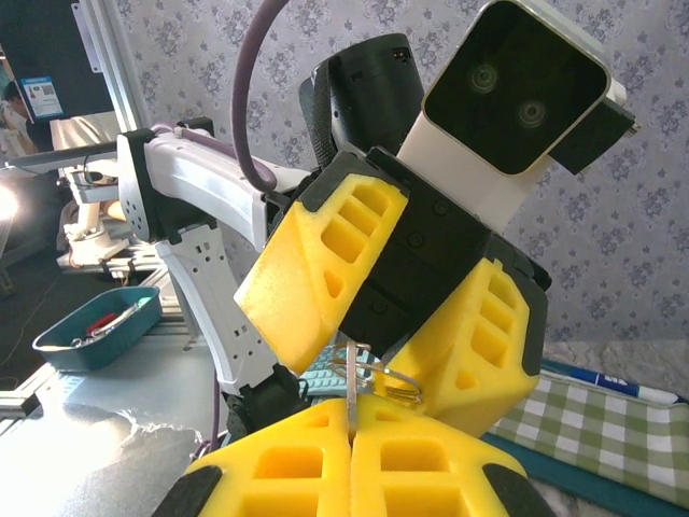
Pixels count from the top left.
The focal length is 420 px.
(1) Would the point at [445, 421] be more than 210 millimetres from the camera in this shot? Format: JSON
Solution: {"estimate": false}
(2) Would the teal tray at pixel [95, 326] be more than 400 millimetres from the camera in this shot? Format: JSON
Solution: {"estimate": true}
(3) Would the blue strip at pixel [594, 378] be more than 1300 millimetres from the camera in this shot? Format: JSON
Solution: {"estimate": false}
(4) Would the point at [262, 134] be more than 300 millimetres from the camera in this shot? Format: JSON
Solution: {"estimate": true}
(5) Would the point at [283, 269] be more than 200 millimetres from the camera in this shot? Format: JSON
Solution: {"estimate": false}
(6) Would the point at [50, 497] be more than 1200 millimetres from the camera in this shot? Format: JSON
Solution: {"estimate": false}
